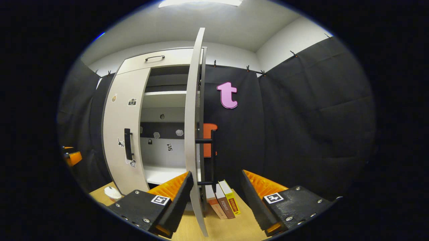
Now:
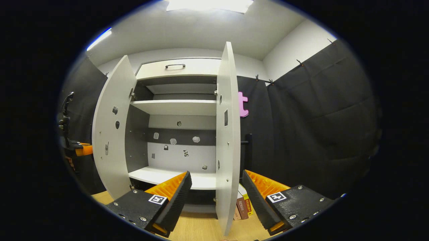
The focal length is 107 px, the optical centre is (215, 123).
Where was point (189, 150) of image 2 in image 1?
[172, 144]
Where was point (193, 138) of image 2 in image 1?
[177, 131]
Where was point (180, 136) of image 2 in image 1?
[163, 130]
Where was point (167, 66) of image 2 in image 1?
[147, 59]
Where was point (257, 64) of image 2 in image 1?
[250, 56]
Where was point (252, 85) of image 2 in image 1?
[242, 76]
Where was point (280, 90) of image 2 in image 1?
[272, 81]
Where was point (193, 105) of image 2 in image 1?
[171, 97]
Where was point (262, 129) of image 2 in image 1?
[252, 122]
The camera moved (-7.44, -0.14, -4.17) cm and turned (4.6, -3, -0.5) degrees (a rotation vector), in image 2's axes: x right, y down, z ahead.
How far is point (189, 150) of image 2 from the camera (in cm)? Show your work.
In image 1: (172, 144)
Lens distortion: too large to triangulate
Depth by eye ≈ 73.1 cm
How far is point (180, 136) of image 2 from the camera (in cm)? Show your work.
In image 1: (163, 130)
Lens distortion: too large to triangulate
Depth by eye ≈ 74.0 cm
